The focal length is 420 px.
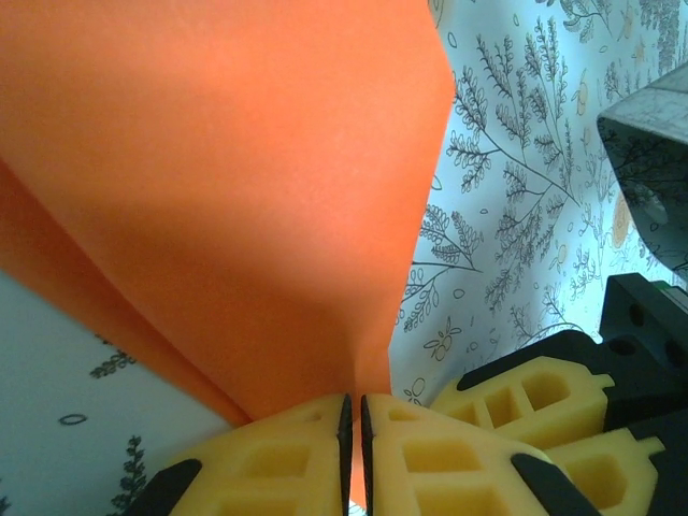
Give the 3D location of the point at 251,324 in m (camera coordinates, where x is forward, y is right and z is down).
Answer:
(0.075, -0.017, 0.012)

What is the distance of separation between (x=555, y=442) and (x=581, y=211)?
13.2 cm

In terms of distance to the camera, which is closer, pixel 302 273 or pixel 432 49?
pixel 302 273

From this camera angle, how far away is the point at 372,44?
86 mm

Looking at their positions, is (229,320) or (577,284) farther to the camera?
(577,284)

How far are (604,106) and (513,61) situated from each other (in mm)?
100

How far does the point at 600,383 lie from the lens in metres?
0.102

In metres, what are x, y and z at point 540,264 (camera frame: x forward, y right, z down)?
(0.172, 0.079, 0.003)

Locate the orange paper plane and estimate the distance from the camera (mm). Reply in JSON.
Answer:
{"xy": [237, 183], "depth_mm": 68}

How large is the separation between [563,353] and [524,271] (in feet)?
0.175

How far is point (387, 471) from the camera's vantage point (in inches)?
2.40

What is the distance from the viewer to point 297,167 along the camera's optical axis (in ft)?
0.248

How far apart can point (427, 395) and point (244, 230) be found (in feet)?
0.268

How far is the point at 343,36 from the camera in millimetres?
80

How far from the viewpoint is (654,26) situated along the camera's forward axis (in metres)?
0.241

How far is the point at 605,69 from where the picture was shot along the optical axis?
195mm

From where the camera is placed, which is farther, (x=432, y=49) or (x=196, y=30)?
(x=432, y=49)

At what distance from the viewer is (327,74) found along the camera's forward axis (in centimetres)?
7.8
